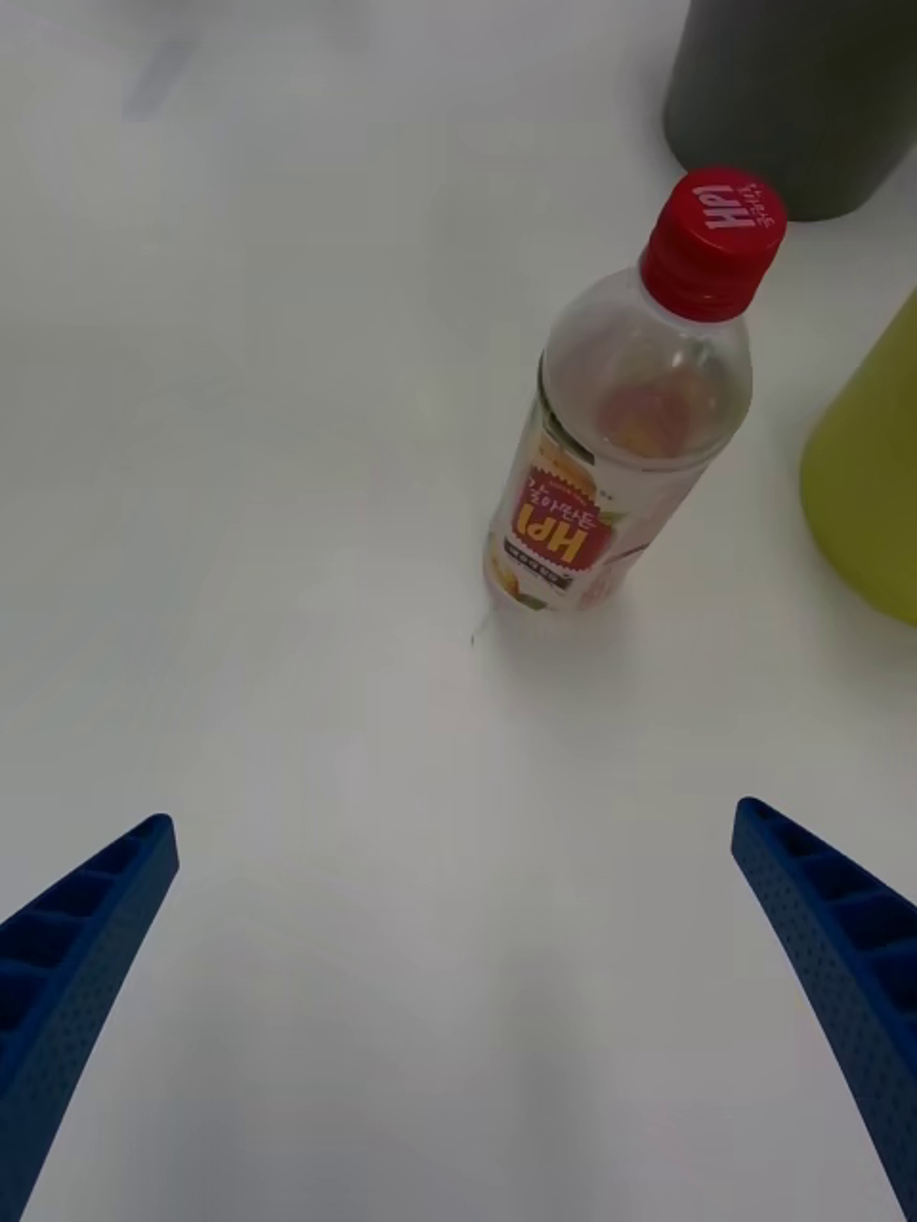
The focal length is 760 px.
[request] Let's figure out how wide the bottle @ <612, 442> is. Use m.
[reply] 0.063 m
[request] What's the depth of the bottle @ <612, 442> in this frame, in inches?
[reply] 8.9 in
